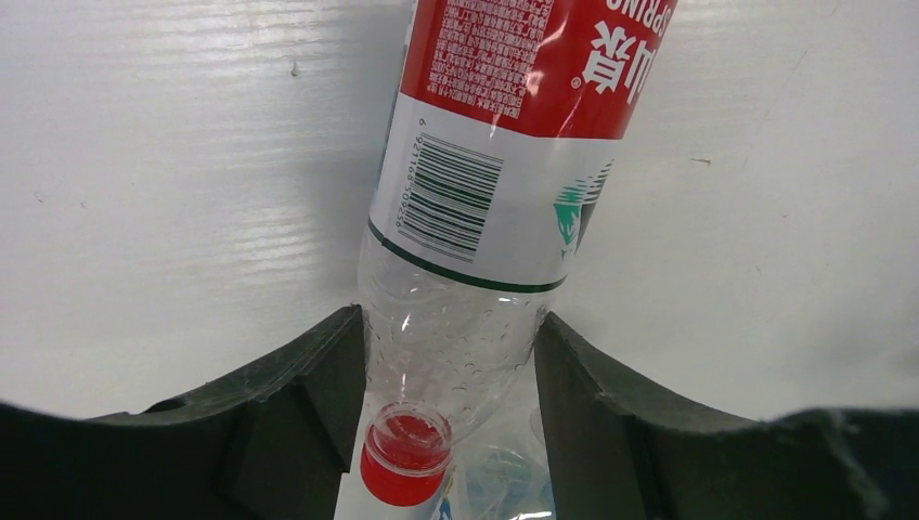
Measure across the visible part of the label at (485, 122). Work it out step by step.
Real size ≈ 5.6 cm
Edge pixels: (395, 103), (613, 151)
Size in pixels = sqrt((613 - 395)^2 + (151 - 103)^2) = 223 px
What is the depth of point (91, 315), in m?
0.17
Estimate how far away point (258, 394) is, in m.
0.08
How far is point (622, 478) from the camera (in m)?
0.06
